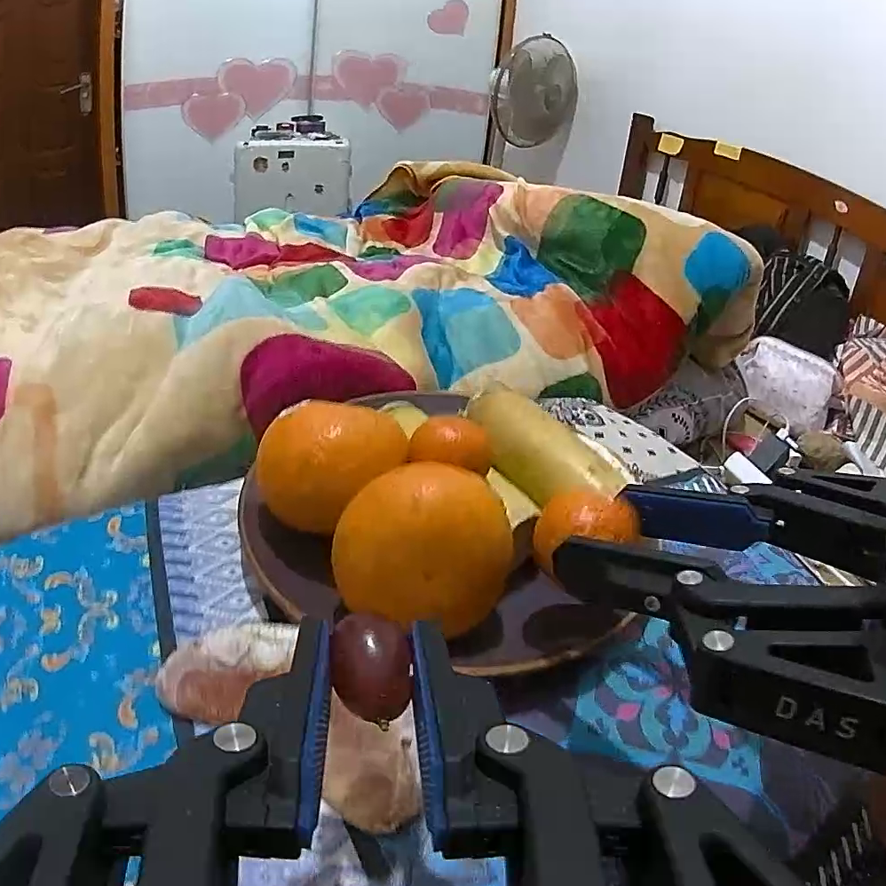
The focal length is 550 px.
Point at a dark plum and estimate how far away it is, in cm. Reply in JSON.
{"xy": [370, 666], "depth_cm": 10.9}
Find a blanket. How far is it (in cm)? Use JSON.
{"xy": [89, 386], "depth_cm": 41.6}
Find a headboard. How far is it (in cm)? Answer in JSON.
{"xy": [772, 191], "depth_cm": 93.2}
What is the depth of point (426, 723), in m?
0.08
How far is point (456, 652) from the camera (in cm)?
18.6
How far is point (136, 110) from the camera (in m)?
1.39
